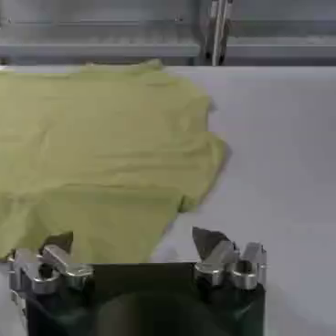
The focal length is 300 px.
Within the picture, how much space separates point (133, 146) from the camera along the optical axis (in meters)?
0.366

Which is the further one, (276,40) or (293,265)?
(276,40)

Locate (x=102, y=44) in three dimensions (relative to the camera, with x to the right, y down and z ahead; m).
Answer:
(-0.235, -0.442, 1.067)

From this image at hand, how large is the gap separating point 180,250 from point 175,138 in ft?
0.579

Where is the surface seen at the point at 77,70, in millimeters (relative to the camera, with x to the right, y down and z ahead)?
(-184, -200, 601)

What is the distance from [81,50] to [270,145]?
89.6cm

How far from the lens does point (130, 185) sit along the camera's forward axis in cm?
30.6

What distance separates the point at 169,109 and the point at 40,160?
20.6cm

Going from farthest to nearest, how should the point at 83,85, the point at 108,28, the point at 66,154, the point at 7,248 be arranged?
1. the point at 108,28
2. the point at 83,85
3. the point at 66,154
4. the point at 7,248

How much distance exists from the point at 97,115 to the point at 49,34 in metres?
0.947

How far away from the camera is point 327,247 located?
0.257m

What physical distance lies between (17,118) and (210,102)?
0.293m

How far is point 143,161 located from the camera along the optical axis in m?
0.340

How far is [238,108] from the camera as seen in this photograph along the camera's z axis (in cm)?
47.2

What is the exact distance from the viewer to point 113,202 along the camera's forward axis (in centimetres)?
28.1

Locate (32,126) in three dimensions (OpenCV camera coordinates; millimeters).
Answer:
(-189, -58, 401)

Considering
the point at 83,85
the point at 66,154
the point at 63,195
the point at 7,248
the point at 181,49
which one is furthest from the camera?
the point at 181,49

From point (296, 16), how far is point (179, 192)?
136.8 centimetres

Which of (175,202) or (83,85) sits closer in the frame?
(175,202)

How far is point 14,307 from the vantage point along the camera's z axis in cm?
19.3

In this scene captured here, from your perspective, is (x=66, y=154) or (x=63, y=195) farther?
(x=66, y=154)

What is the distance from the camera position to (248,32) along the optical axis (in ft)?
3.922

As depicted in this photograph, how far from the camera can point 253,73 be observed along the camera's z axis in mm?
605
